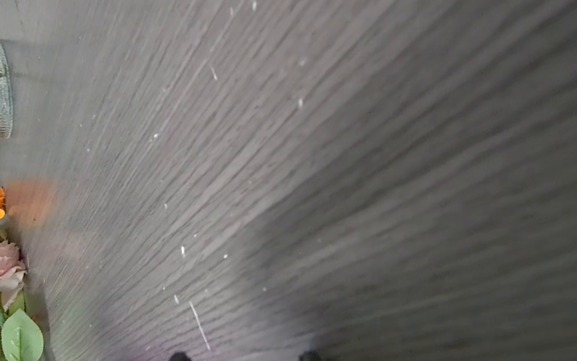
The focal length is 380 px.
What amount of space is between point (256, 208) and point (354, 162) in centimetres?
3.5

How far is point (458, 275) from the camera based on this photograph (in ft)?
0.229

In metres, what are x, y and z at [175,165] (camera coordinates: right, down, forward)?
(-0.041, -0.005, 0.131)

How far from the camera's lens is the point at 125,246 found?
175 mm

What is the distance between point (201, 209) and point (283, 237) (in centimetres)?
3.8

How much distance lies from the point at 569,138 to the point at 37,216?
356 millimetres

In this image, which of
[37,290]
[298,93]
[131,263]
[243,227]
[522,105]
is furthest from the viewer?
[37,290]

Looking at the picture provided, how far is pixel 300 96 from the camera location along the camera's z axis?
8.7 centimetres

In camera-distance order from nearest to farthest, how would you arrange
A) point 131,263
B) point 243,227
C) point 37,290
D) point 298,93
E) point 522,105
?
point 522,105 → point 298,93 → point 243,227 → point 131,263 → point 37,290

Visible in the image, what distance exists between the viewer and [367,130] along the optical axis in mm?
77

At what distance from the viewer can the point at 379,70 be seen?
0.239 feet

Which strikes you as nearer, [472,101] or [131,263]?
[472,101]

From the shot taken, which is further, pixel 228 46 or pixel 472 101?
pixel 228 46

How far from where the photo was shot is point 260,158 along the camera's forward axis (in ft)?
0.329

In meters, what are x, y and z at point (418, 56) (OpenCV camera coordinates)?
(0.022, -0.020, 0.068)

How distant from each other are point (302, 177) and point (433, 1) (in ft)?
0.143

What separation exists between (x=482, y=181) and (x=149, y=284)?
0.139 metres

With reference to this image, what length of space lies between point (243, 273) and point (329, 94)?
5.8cm

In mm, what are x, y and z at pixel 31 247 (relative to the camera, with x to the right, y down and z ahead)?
(-239, 58, 336)

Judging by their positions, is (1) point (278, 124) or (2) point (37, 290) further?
(2) point (37, 290)

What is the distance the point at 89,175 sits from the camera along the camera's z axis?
19.5 cm

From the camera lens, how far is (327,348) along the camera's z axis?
3.71 inches

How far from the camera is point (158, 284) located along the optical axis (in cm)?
15.4
